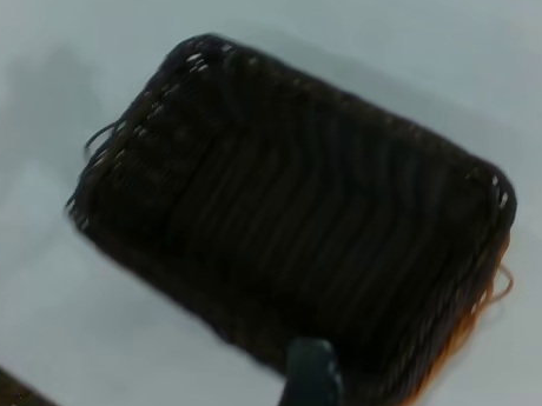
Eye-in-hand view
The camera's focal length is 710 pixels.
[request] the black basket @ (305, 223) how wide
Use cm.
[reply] 20.7 cm.
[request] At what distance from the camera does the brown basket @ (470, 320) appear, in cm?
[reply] 51.3 cm.
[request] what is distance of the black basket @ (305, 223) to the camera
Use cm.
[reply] 64.1 cm.
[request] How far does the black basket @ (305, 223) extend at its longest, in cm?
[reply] 32.6 cm.
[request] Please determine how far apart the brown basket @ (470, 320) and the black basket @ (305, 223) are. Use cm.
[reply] 17.8 cm.
